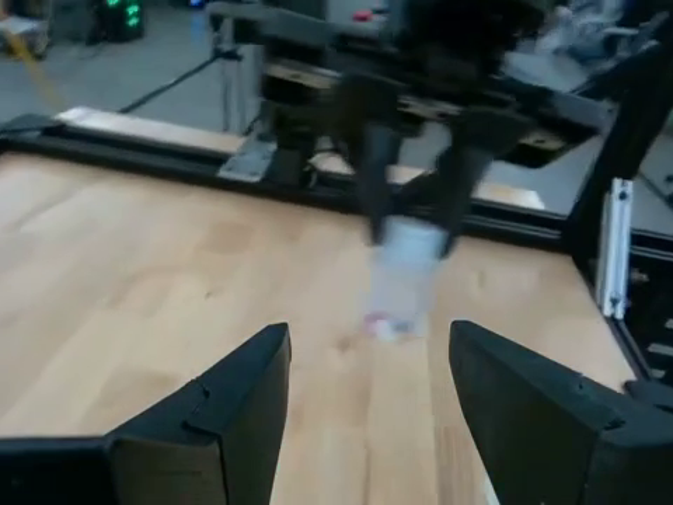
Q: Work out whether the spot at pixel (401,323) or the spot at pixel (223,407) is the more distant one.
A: spot at pixel (401,323)
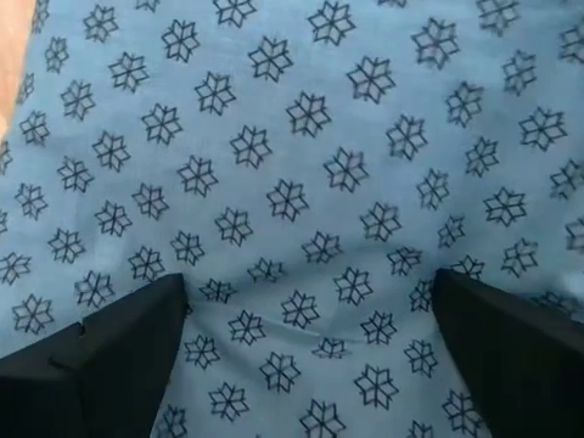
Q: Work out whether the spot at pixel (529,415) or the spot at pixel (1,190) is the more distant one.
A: spot at pixel (1,190)
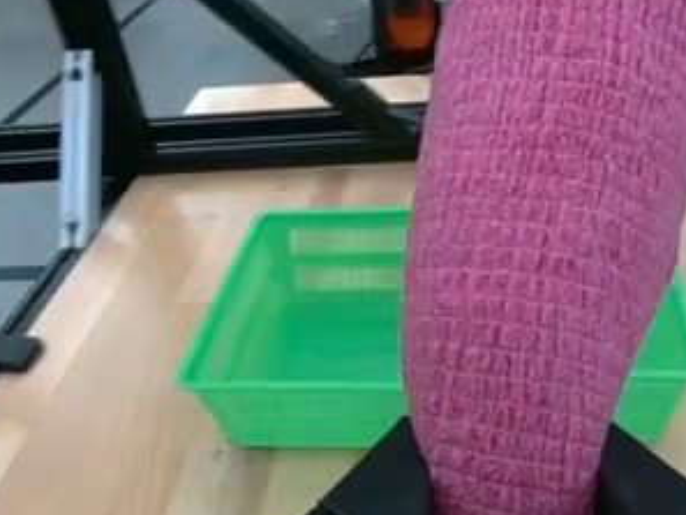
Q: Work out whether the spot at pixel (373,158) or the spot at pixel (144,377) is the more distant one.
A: spot at pixel (373,158)
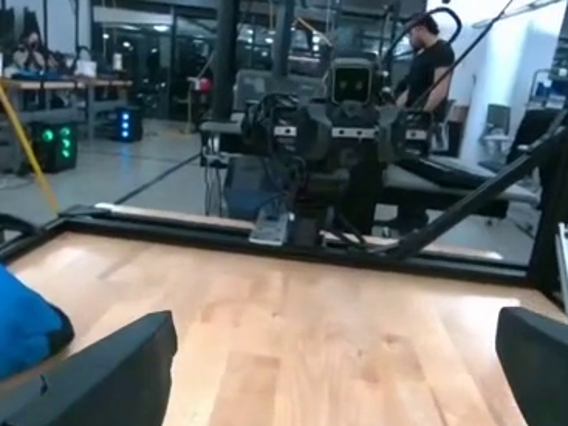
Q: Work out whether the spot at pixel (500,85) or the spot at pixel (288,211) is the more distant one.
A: spot at pixel (500,85)
